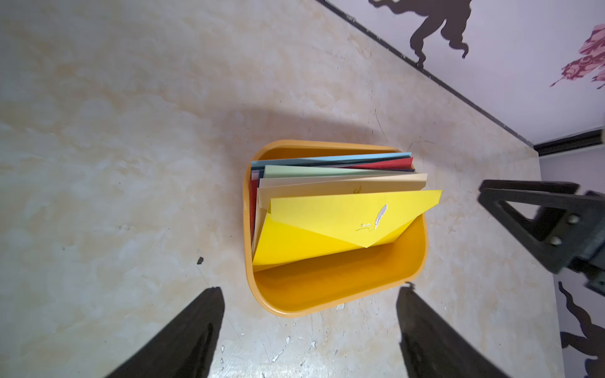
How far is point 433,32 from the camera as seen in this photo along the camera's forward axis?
1.411ft

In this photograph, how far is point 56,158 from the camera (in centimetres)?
19.3

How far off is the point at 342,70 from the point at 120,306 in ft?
1.329

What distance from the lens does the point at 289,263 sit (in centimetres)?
26.1

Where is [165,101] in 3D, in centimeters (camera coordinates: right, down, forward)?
(-15.7, -8.4, 23.8)

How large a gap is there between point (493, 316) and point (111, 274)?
2.095 feet

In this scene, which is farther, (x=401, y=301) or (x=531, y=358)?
(x=531, y=358)

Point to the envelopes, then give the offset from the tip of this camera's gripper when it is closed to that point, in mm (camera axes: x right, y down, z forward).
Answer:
(331, 177), offset (27, -54, 120)

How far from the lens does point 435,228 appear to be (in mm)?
402

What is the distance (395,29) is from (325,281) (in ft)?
1.527

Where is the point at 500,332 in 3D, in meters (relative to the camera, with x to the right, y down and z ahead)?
(0.401, 0.291, 0.433)

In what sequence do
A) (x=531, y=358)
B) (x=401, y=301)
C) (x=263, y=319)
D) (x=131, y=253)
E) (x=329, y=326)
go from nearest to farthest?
(x=401, y=301)
(x=131, y=253)
(x=263, y=319)
(x=329, y=326)
(x=531, y=358)

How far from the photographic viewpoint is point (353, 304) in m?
0.301

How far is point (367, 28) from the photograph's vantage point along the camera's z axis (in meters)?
0.429

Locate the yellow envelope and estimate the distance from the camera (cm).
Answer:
(327, 229), 20.2 cm

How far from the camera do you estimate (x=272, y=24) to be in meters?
0.315

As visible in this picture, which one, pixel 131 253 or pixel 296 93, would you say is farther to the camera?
pixel 296 93

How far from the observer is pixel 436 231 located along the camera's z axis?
40.1 centimetres

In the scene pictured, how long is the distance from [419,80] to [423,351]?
0.501 meters
